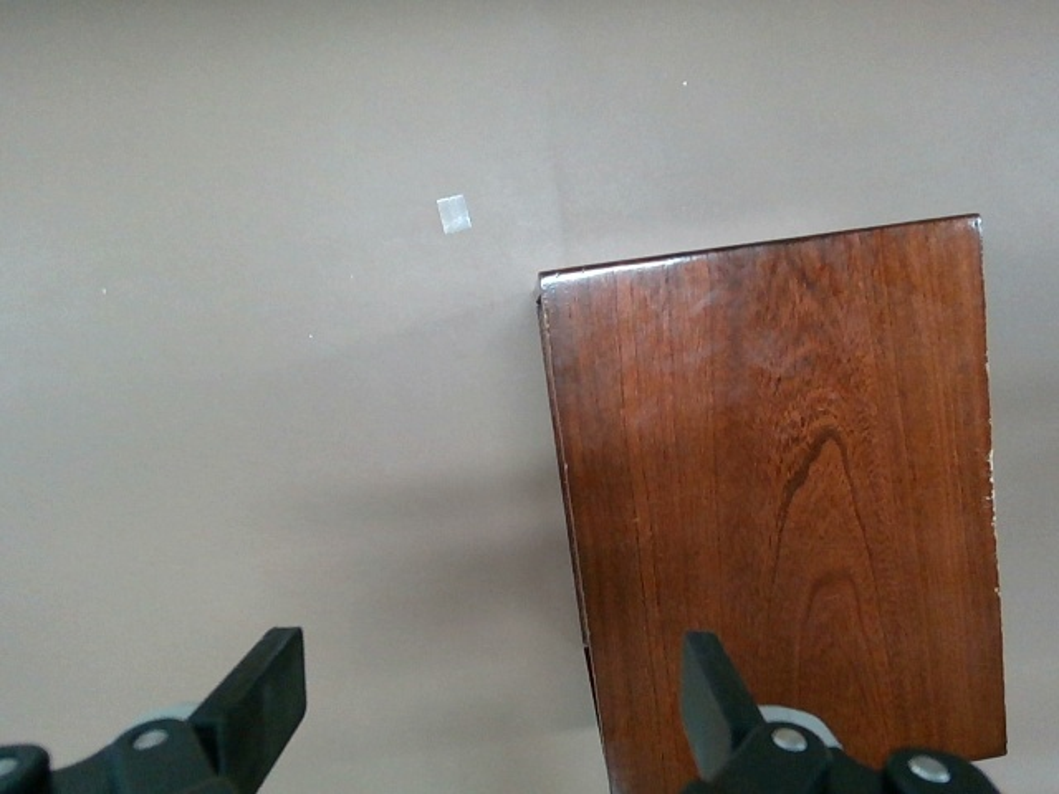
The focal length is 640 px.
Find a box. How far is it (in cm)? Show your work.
Pixel: (778, 478)
Edges: (568, 526), (993, 503)
Size in pixels = √((993 − 568)² + (526 − 503)²) = 426 px
Physical size ≈ 25.8 cm
Distance from the camera = focal length × physical size ÷ size in pixels = 640 × 25.8 ÷ 426 = 38.8 cm
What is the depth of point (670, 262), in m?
0.362
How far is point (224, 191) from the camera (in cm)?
55.1
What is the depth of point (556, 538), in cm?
59.6
